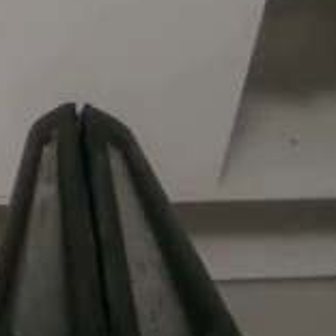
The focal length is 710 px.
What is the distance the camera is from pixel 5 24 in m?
0.459

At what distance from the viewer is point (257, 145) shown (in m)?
0.692

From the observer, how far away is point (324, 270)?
0.732m

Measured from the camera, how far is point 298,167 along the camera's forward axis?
0.679 m

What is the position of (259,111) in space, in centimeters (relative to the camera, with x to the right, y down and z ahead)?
(8.5, -5.7, 73.0)

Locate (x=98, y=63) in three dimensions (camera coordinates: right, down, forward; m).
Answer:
(-0.051, -0.074, 0.501)

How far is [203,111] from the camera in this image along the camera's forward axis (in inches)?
21.88

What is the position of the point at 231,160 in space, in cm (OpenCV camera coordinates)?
(5.3, -0.7, 66.6)

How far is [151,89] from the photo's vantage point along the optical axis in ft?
1.734

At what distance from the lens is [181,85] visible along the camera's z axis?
53.3cm

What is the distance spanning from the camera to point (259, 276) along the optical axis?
709mm

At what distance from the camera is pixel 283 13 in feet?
2.609
